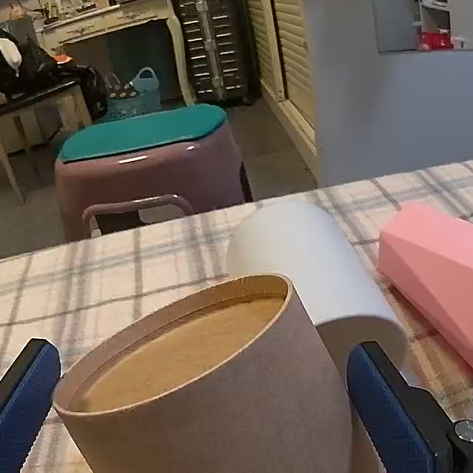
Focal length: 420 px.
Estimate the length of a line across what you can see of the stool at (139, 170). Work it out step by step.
True size ≈ 32.6 cm
Opposite edges: (56, 189), (239, 148)
Size in the image = √((239 - 56)² + (189 - 148)²) = 188 px
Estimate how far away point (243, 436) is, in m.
0.080
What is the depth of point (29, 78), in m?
1.544
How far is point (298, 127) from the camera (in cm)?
158.2
